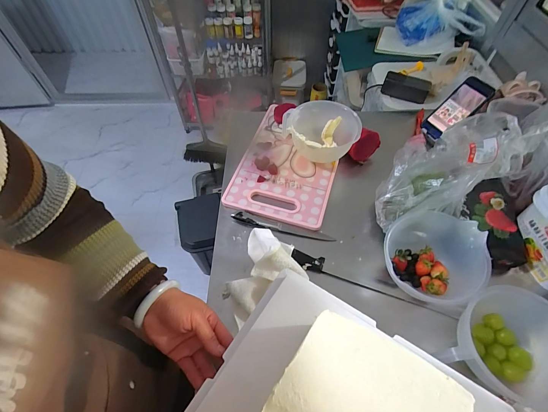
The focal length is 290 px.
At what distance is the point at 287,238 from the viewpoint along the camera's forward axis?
589 mm

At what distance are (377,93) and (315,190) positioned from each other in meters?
0.47

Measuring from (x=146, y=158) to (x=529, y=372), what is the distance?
179.8cm

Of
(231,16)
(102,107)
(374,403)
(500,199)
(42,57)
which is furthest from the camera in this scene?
(42,57)

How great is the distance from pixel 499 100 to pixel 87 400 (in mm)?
987

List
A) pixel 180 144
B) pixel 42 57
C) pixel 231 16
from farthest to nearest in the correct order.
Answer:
pixel 42 57 → pixel 180 144 → pixel 231 16

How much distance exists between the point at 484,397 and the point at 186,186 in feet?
4.75

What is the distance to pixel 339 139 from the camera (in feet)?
2.23

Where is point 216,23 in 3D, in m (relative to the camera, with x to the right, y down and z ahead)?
(-0.294, -0.927, 1.452)

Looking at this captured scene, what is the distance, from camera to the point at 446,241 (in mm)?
537

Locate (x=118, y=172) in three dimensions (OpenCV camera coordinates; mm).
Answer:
(-906, -196, 1669)

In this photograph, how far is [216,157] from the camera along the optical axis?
1362 mm

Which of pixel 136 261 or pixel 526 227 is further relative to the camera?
pixel 526 227

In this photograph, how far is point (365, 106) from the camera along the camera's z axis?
0.96m

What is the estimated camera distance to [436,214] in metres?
0.51

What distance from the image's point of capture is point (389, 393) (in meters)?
0.25

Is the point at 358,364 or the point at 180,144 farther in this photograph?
the point at 180,144

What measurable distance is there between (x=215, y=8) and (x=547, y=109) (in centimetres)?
146.1

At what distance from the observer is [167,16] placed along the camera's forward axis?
1.28 m

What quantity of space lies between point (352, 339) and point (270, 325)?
0.394 feet

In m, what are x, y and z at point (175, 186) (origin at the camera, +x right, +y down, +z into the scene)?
(-0.531, -0.104, 1.547)

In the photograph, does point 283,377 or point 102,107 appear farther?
point 102,107

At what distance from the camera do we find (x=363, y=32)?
1.19m
